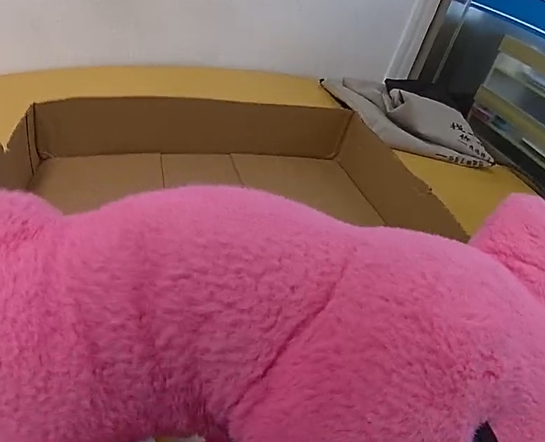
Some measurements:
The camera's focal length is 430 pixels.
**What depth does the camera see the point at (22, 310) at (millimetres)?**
Around 103 mm.

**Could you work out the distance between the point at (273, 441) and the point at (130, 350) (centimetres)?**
Around 4.4 cm.

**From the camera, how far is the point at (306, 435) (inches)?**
Around 3.5 in.

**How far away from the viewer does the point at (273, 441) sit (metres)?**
Around 0.091 m.

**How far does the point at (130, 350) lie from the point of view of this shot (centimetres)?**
Around 10.5 cm.

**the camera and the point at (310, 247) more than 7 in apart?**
No.

